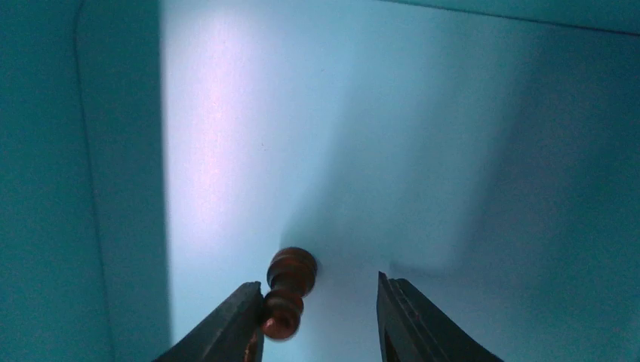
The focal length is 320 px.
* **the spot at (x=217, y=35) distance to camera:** 8.4cm
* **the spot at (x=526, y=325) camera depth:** 10.6cm
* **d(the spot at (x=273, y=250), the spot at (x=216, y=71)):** 5.6cm
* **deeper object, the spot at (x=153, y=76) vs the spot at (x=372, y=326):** the spot at (x=372, y=326)
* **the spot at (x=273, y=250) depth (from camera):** 10.5cm
